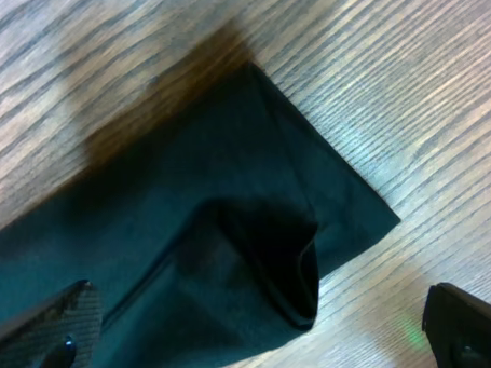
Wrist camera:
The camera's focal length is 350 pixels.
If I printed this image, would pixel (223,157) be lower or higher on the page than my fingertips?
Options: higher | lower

higher

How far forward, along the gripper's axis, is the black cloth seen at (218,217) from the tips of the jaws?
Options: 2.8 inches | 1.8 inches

2.8 inches

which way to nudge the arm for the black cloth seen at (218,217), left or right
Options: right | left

left

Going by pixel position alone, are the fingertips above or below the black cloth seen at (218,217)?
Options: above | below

below

